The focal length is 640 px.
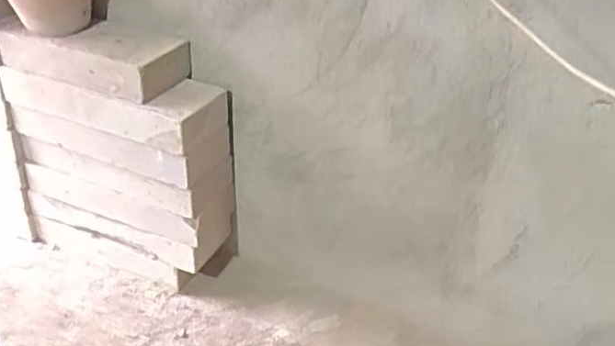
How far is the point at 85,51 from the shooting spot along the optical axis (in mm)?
1550

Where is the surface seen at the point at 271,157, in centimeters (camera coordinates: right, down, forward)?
(-9.7, -4.2, 172.5)

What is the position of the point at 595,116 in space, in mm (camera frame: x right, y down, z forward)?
(581, -115, 1315)

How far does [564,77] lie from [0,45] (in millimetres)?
1382

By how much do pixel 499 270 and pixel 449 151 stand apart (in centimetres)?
32.4

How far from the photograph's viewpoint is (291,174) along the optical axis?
5.686 ft

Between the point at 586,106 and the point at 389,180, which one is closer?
the point at 586,106

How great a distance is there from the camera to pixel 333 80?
1.472 meters

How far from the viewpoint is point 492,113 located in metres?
1.463

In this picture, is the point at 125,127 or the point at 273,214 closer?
the point at 125,127

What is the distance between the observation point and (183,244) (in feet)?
5.753

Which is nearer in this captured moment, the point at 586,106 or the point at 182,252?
the point at 586,106

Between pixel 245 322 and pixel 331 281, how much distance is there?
0.282 meters

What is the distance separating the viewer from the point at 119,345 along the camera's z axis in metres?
1.744

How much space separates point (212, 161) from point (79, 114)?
0.364m

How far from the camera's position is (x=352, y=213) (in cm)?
172.3

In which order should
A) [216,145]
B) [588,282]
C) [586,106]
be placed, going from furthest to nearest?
[216,145] > [588,282] > [586,106]

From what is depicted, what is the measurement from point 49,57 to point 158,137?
0.355 m

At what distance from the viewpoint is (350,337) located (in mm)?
1892

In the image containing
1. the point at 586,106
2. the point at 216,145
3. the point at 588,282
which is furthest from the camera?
the point at 216,145

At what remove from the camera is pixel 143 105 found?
60.91 inches

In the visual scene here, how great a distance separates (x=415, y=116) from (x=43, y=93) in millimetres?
963

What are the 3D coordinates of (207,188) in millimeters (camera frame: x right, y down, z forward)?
(-273, 42, 1742)
